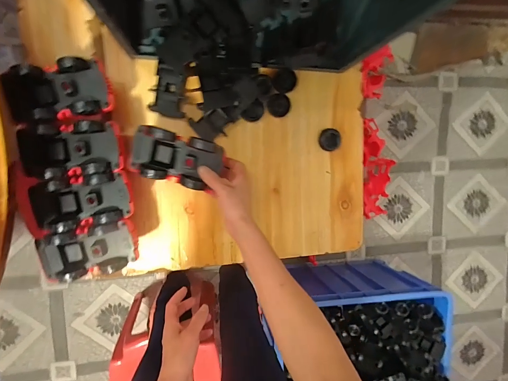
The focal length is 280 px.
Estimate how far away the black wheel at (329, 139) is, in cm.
61.1
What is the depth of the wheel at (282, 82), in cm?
58.4
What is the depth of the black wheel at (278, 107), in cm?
57.9
